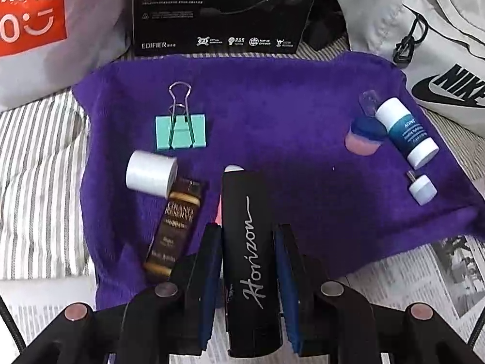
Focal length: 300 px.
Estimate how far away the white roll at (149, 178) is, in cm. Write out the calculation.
Real size ≈ 2.8 cm
Edges: (146, 193), (155, 154)
Size in the image = √((155 − 146)² + (193 − 154)²) = 40 px
Distance from the camera = focal length × real size / size in the image = 300 × 2.8 / 40 = 21.0 cm
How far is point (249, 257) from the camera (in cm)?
11.0
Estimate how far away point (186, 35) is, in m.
0.313
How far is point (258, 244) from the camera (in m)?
0.113
